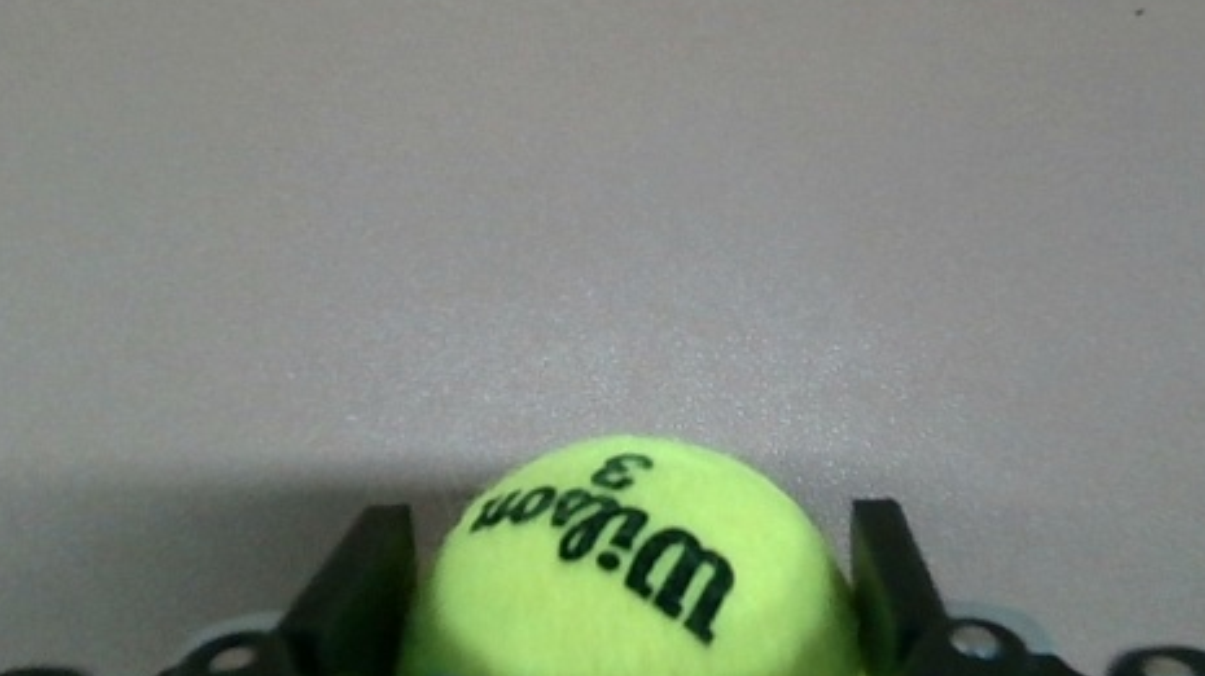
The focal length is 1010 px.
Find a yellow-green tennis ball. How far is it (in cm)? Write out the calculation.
Pixel: (633, 661)
Edges: (408, 637), (856, 637)
Size in pixels = 856 - 408 = 448 px
True size ≈ 5.9 cm
Distance = focal length · true size / size in pixels = 1010 · 5.9 / 448 = 13.3 cm
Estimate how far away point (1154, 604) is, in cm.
18.3
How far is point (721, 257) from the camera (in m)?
0.19
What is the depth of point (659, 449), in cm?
14.7
